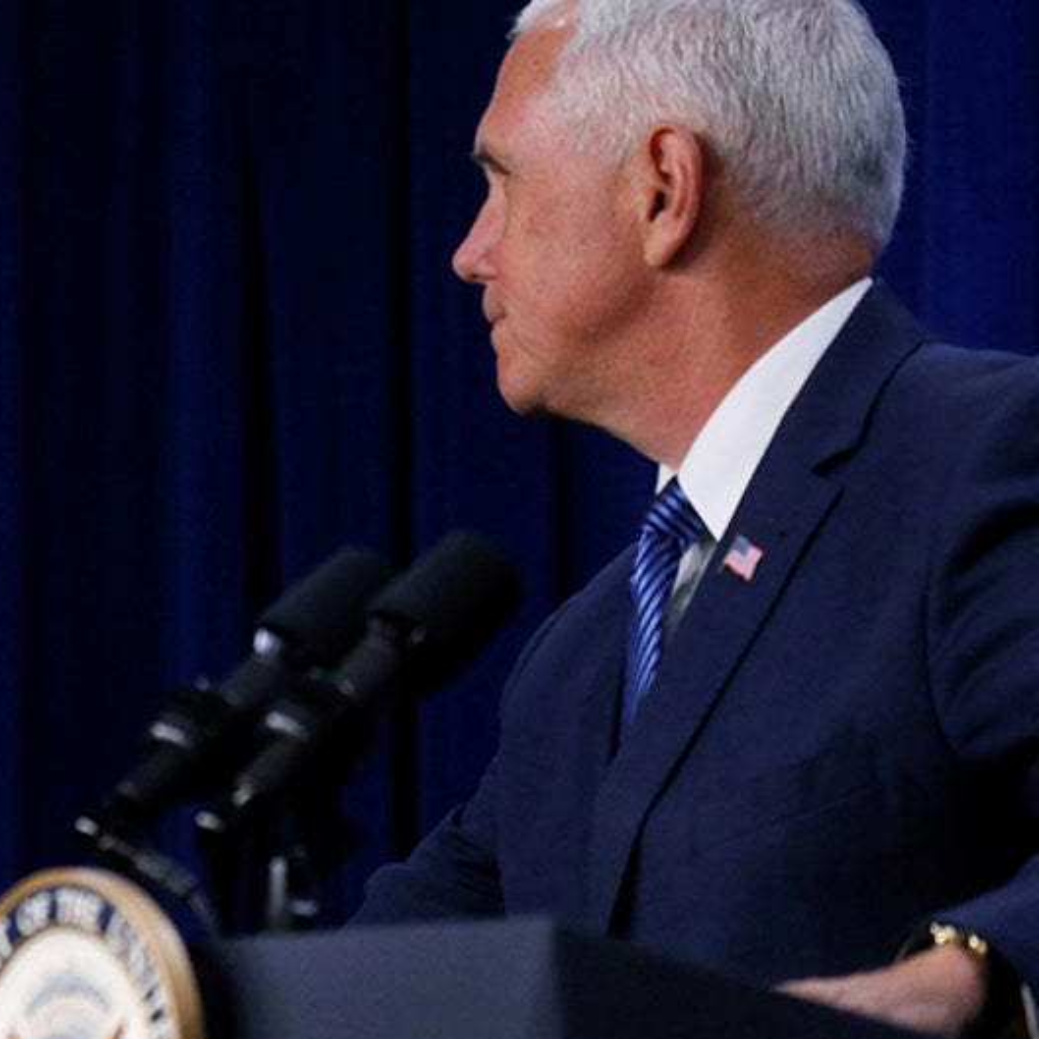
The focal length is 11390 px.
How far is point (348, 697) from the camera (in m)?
4.933
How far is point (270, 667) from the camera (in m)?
4.917
